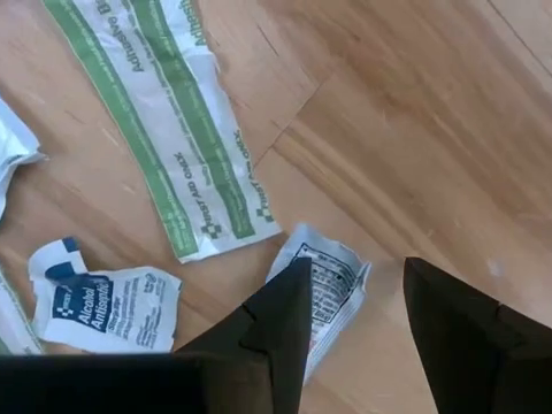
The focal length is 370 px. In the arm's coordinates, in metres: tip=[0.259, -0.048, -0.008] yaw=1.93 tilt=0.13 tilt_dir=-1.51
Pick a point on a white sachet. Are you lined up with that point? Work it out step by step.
White sachet: pixel (323, 286)
Going straight down, the gripper lands at: (365, 263)
Gap right in the picture ≈ -0.013 m
Gap up in the picture ≈ -0.008 m
Picture right, in the arm's axes = (cos(yaw), sin(yaw)) = (cos(1.93), sin(1.93)) = (-0.352, 0.936)
Picture up, in the arm's axes = (-sin(yaw), cos(yaw)) = (-0.936, -0.352)
Move = gap right × picture right + gap up × picture up = -0.013 × (-0.352, 0.936) + (-0.008) × (-0.936, -0.352) = (0.012, -0.009) m
Target = tip + move = (0.259, -0.048) + (0.012, -0.009) = (0.271, -0.057) m
Length of the move = √(0.012² + (-0.009)²) = 0.015 m
Lined up (within 0.02 m)? 0.015 < 0.02, so yes
